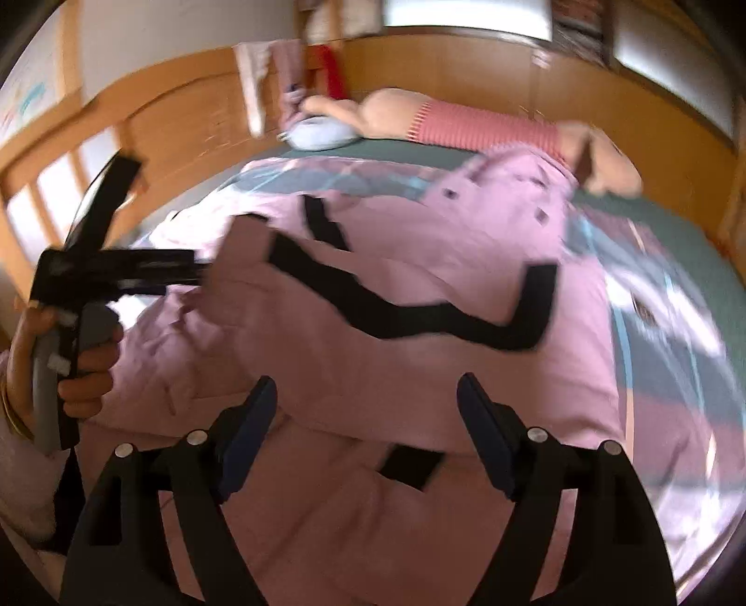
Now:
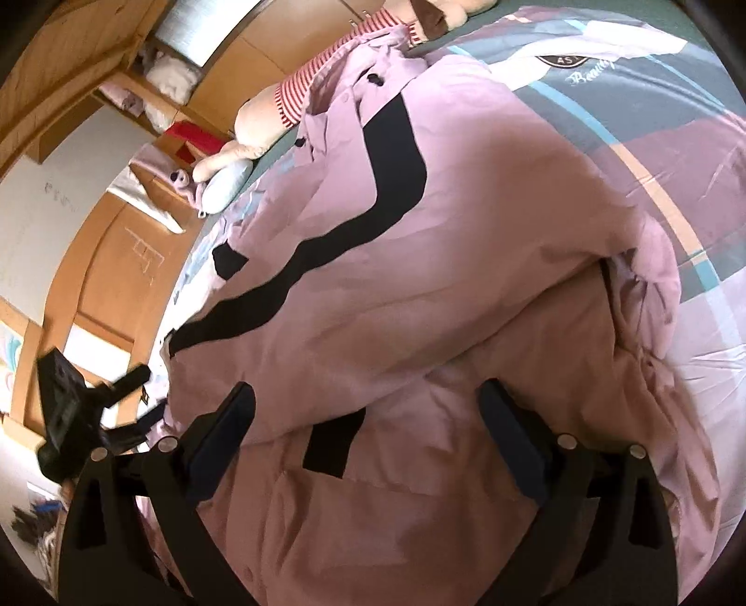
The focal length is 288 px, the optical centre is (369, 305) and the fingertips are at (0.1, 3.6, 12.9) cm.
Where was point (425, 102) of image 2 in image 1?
[573, 292]
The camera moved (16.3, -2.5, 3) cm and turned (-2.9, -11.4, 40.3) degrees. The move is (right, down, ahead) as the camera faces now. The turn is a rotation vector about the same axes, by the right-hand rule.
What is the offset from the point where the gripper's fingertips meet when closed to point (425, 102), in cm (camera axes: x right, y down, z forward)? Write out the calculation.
In image 1: (573, 292)
Lens distortion: too large to triangulate
Depth ≈ 19.9 cm
Right of the camera ≈ 4.8 cm
Down from the camera ≈ -17.4 cm
From the fingertips = (right, down, depth) - fingertips = (4.8, -17.4, 19.9) - (0.1, 3.6, 12.9) = (4.7, -21.0, 7.0) cm
Between the fingers? no
